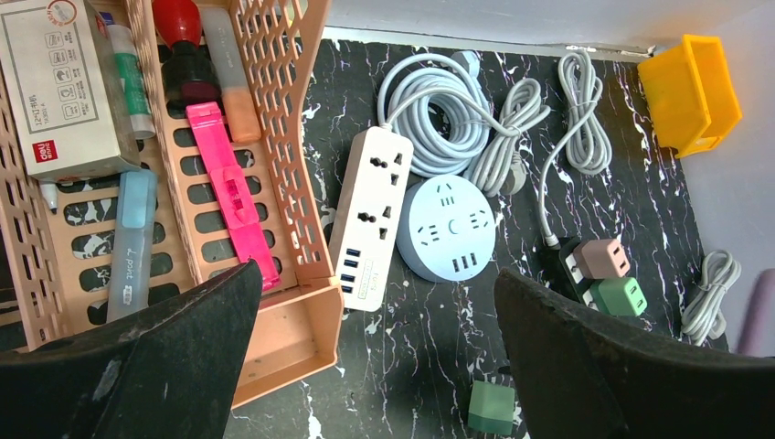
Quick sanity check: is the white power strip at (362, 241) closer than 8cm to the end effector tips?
no
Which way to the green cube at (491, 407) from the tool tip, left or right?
right
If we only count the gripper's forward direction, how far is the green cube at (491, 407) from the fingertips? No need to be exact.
3cm
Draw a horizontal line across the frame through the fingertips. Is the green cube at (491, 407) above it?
no
